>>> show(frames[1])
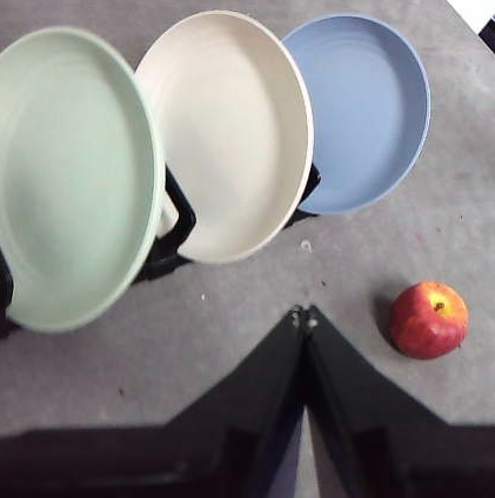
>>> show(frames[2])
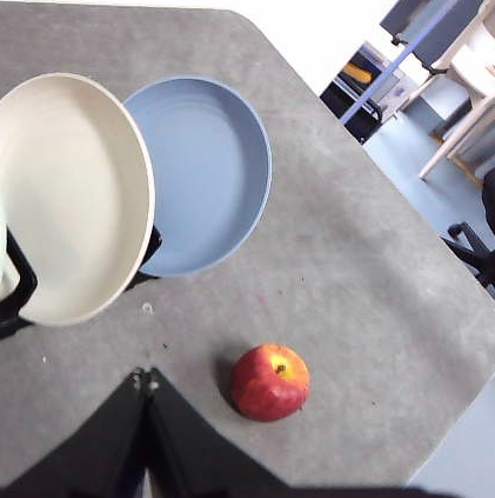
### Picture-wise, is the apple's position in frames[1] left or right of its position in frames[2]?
Right.

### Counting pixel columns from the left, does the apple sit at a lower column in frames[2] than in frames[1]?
Yes.

